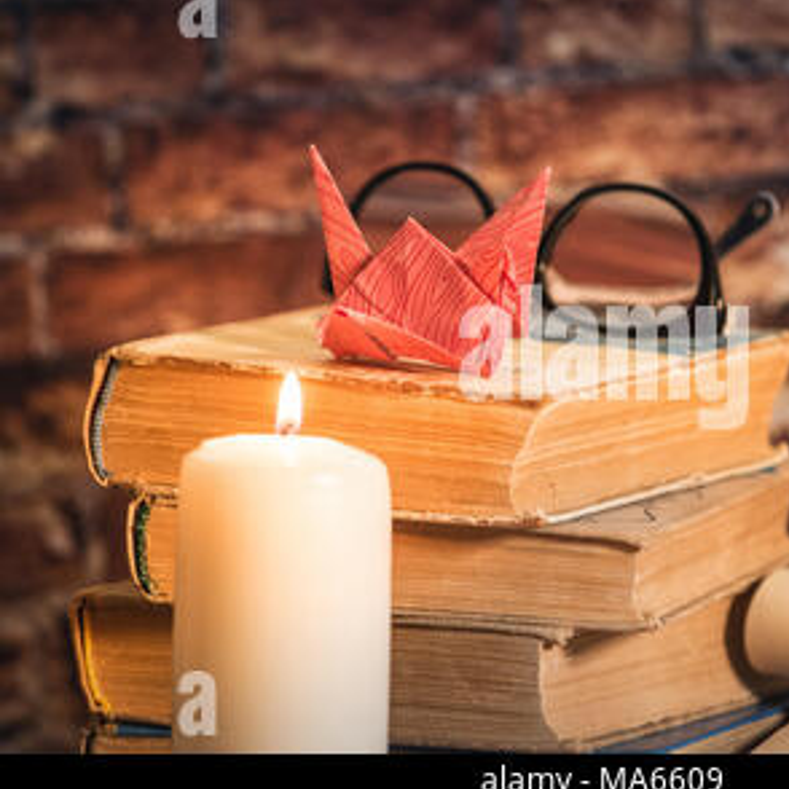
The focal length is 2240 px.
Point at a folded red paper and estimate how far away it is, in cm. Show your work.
Pixel: (430, 283)
Endpoints: (334, 288), (530, 277)
Span in the image = sqrt((530 - 334)^2 + (288 - 277)^2) = 196 px
Actual span ≈ 5.9 cm
Depth = focal length * actual span / span in the image = 2240 * 5.9 / 196 = 67.4 cm
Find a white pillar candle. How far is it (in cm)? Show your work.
Pixel: (283, 594)
Endpoints: (280, 750), (291, 374)
Span in the image = sqrt((291 - 280)^2 + (750 - 374)^2) = 376 px
Actual span ≈ 10.1 cm
Depth = focal length * actual span / span in the image = 2240 * 10.1 / 376 = 60.2 cm
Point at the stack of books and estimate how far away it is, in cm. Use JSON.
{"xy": [487, 535], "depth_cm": 67.4}
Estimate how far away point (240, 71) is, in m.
0.961
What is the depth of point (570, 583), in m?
0.667
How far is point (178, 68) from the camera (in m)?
0.962
